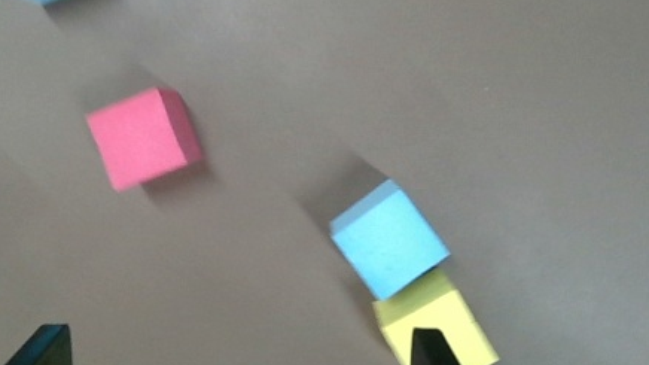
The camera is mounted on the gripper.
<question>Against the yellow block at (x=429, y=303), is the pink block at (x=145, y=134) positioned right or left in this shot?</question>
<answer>left</answer>
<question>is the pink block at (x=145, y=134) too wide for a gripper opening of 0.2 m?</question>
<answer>no</answer>
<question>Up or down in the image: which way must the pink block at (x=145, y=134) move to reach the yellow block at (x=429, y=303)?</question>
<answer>down</answer>
